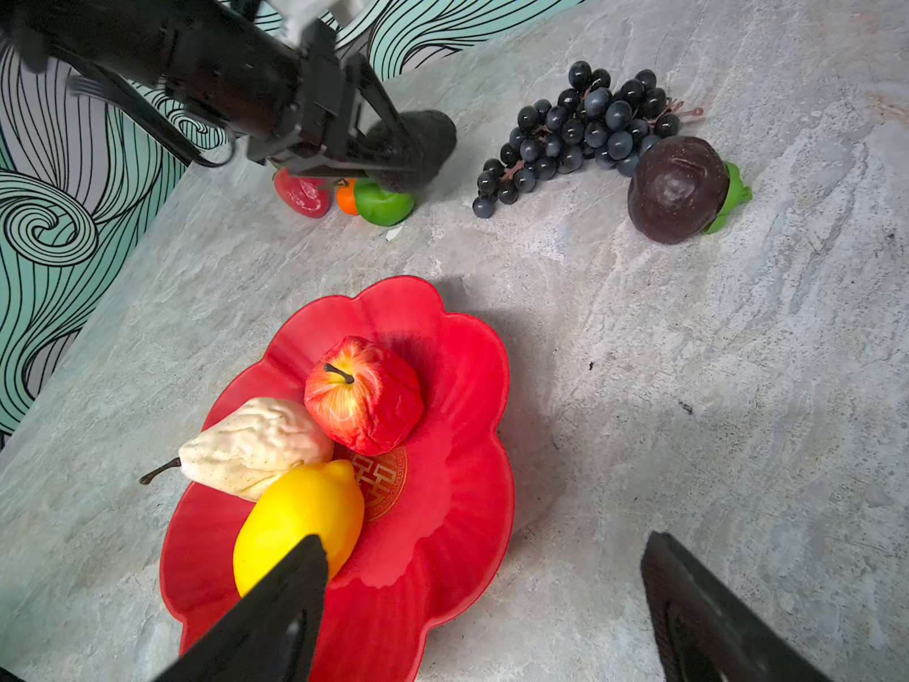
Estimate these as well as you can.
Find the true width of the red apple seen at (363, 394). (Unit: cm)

7.2 cm

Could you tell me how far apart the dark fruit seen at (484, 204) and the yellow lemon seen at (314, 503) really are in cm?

25.4 cm

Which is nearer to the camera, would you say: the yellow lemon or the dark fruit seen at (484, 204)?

the yellow lemon

